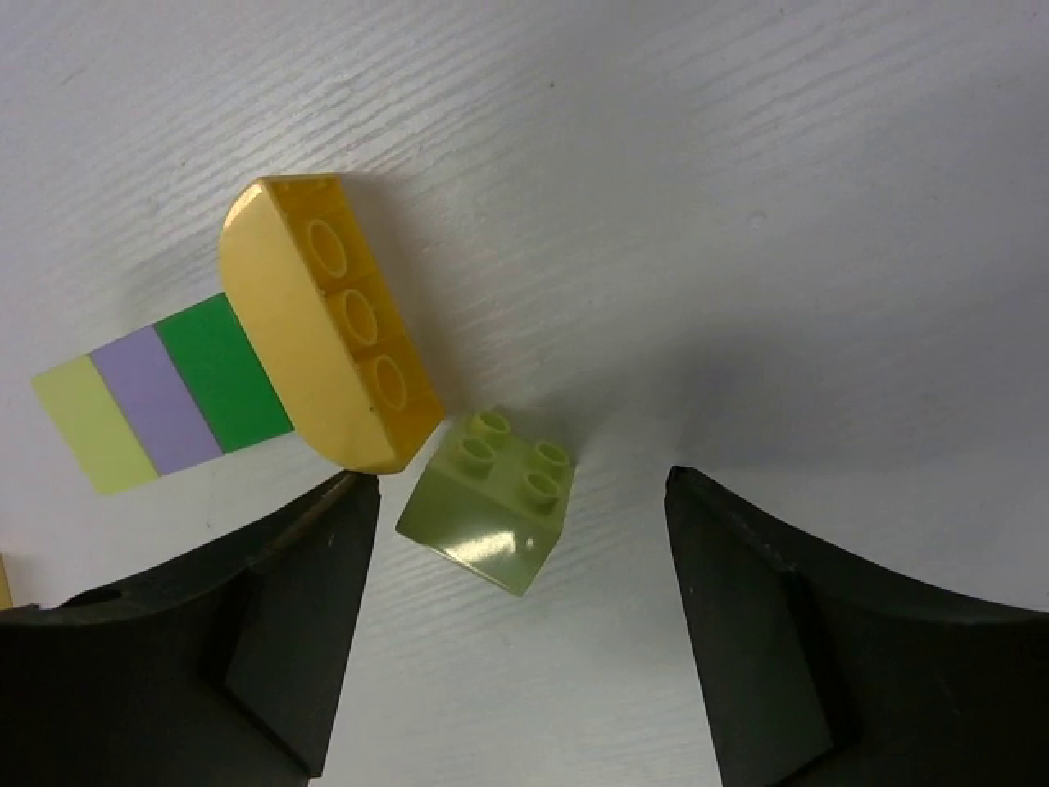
Question: From the camera's own point of view, is the yellow rounded lego at (x=328, y=322) toward its right or left?
Answer: left

Question: Counting sideways only, which of the small lime lego at (x=489, y=520) or the lime-lilac-green strip at (x=156, y=394) sits farther from the right side of the frame?
Answer: the lime-lilac-green strip

Question: If the camera had to face away from the lime-lilac-green strip at (x=156, y=394), which way would it rotate, left or right?
Answer: right

Question: From the camera's view, a person staring at the yellow rounded lego at (x=328, y=322) hears 'look at the small lime lego at (x=489, y=520)'. Which way do they turn, right or left?
Answer: right

